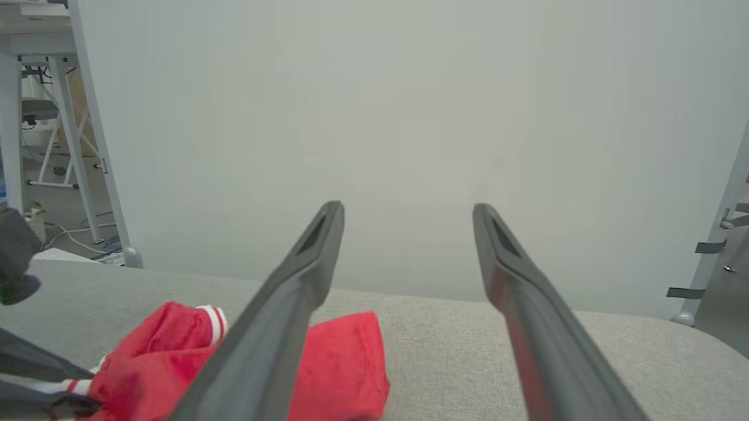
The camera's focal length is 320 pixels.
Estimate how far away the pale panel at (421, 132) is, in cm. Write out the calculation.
Actual span ≈ 117.3 cm
Opposite edges: (105, 132), (742, 132)
Apparent span = 742 − 105 = 637 px
Depth = focal length × actual span ÷ apparent span = 320 × 117.3 ÷ 637 = 58.9 cm
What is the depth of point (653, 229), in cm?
55.0
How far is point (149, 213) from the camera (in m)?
0.716
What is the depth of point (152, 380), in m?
0.212
